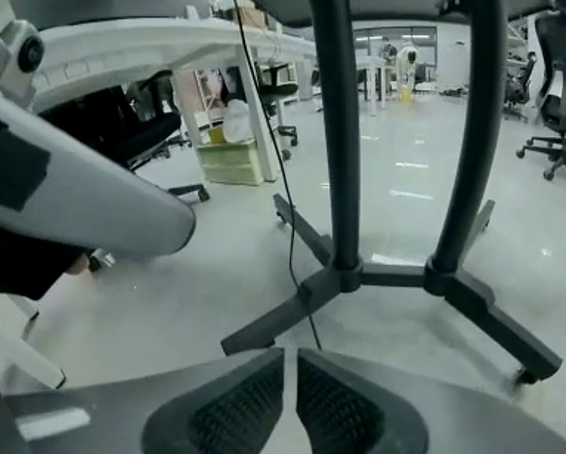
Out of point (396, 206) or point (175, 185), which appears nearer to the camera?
point (396, 206)

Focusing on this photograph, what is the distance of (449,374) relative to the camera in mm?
300

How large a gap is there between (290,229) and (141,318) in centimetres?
54.9

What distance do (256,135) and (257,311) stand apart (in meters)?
0.846

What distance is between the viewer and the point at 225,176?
124.0cm

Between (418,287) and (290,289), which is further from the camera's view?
(290,289)

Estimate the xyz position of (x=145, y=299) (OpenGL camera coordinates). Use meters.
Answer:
(-0.425, -0.217, -0.603)

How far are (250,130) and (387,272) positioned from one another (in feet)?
3.036

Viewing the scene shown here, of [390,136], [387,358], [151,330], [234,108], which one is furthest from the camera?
[390,136]

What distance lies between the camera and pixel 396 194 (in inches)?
34.79

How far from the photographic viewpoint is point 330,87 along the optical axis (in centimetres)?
26.1

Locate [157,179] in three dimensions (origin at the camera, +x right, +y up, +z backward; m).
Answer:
(-1.026, 0.396, -1.684)

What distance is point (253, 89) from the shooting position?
0.920m

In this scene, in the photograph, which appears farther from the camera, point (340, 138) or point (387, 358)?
point (387, 358)

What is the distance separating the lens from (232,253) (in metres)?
0.722

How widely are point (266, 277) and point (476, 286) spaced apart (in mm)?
494

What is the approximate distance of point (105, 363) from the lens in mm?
430

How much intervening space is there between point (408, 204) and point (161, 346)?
3.105 feet

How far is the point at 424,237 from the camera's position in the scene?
0.640 m

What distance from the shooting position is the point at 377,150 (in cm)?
140.6

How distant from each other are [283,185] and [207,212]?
38.7 cm

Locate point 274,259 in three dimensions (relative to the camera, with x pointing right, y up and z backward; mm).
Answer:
(-27, -98, -665)

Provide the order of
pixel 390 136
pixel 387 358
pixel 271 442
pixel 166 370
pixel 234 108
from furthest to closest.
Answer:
pixel 390 136 → pixel 234 108 → pixel 166 370 → pixel 387 358 → pixel 271 442
